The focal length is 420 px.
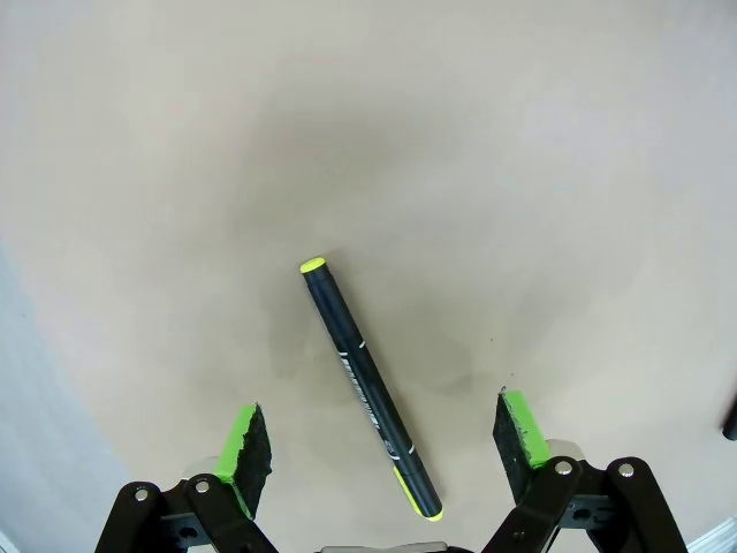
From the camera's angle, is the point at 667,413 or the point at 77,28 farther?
the point at 667,413

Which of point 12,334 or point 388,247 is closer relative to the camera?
point 388,247

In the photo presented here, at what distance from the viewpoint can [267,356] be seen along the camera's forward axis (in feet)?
0.538

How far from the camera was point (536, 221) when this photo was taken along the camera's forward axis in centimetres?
14.1

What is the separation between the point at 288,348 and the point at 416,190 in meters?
0.078

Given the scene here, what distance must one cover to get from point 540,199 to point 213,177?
120 mm

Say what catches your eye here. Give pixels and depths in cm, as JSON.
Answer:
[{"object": "thin black pen", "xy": [369, 385], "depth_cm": 15.3}]

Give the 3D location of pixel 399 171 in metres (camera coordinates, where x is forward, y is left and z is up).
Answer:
(0.140, -0.011, 0.038)

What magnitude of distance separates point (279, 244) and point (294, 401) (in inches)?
2.63

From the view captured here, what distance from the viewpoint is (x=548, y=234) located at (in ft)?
0.467

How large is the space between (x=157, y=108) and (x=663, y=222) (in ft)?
0.672

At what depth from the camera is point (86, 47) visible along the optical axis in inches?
5.11

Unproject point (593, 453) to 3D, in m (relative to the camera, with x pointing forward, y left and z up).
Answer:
(0.169, -0.110, -0.084)

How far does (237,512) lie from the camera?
8.6 centimetres

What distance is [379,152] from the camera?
0.138 metres

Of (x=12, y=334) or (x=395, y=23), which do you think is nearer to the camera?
(x=395, y=23)

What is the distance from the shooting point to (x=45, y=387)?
18.4cm

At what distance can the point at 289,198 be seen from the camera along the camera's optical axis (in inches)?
5.71
